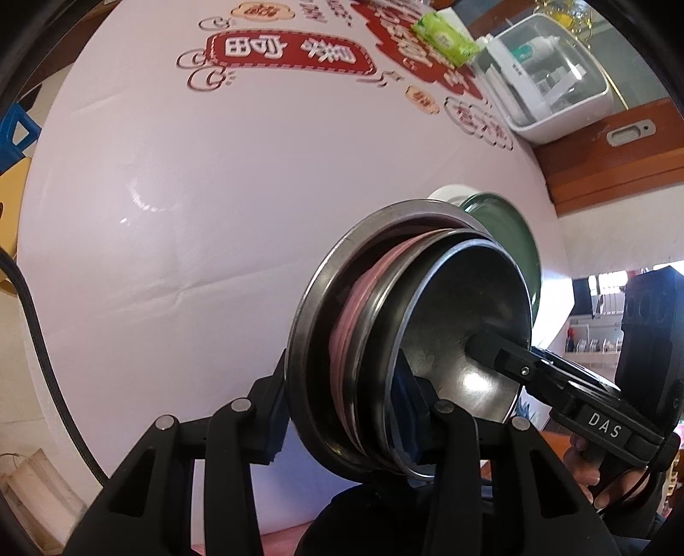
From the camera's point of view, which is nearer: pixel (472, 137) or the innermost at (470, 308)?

The innermost at (470, 308).

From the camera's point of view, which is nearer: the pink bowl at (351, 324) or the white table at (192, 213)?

The pink bowl.

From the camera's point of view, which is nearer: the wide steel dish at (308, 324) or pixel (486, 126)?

The wide steel dish at (308, 324).

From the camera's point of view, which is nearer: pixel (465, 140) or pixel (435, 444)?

Pixel (435, 444).

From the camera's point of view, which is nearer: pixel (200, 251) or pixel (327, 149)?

Pixel (200, 251).

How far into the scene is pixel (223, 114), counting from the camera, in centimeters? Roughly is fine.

17 centimetres.

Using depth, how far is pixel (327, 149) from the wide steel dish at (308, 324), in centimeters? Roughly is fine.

18 centimetres.

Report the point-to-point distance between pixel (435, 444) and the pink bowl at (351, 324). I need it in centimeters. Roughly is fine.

5 centimetres.

